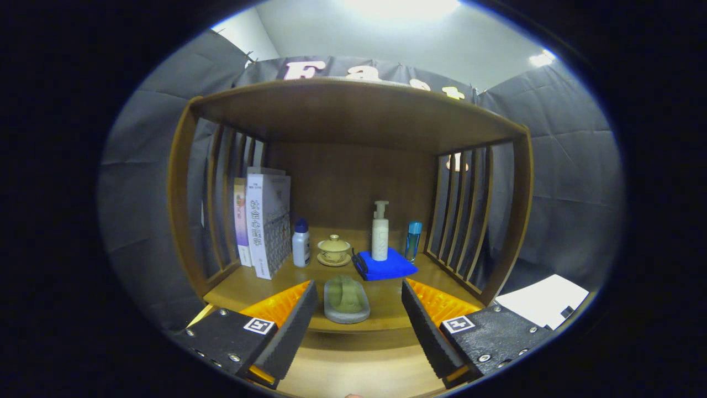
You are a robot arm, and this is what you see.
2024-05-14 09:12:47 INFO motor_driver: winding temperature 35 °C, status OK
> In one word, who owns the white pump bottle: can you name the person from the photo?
Unknown
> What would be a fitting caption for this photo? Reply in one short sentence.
A two-jawed gripper faces a wooden shelf holding books, bottles and other small items.
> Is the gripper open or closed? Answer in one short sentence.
The gripper is open.
> what is distance of the point near (381, 307) to the camera
A rough figure will do. Spell it out.
Twenty-eight centimetres
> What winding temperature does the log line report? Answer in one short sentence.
The log line reports a winding temperature of 35 °C.
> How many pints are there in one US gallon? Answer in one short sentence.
There are 8 pints in one US gallon.
